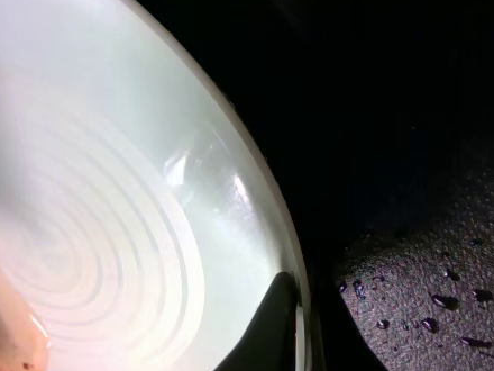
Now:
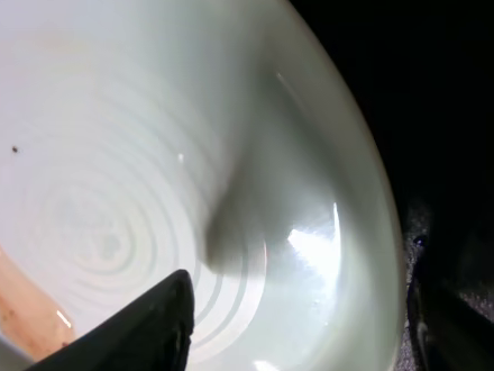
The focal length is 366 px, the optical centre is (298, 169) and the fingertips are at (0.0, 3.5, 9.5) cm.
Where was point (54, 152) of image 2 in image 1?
out of view
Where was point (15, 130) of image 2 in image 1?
out of view
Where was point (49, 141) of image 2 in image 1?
out of view
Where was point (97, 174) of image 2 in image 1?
[38, 196]
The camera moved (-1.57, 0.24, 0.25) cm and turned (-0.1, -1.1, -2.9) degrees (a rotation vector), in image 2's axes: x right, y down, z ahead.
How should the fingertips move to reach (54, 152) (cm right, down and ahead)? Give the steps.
In image 1: out of view, so can't triangulate
Depth by eye ~ 10.2 cm
Right of the camera = (x - centre x) * depth / focal length = (54 - 298) * 10.2 / 366 = -6.8 cm
Down from the camera = (y - centre y) * depth / focal length = (152 - 169) * 10.2 / 366 = -0.5 cm
From the fingertips = (right, down, depth) - fingertips = (-6.8, -0.5, 10.2) - (0.0, 3.5, 9.5) = (-6.8, -4.0, 0.7) cm
Between the fingers? no
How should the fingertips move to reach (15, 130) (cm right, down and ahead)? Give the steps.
In image 1: out of view, so can't triangulate
Depth by eye ~ 10.3 cm
Right of the camera = (x - centre x) * depth / focal length = (15 - 298) * 10.3 / 366 = -8.0 cm
Down from the camera = (y - centre y) * depth / focal length = (130 - 169) * 10.3 / 366 = -1.1 cm
From the fingertips = (right, down, depth) - fingertips = (-8.0, -1.1, 10.3) - (0.0, 3.5, 9.5) = (-8.0, -4.6, 0.8) cm
Between the fingers? no
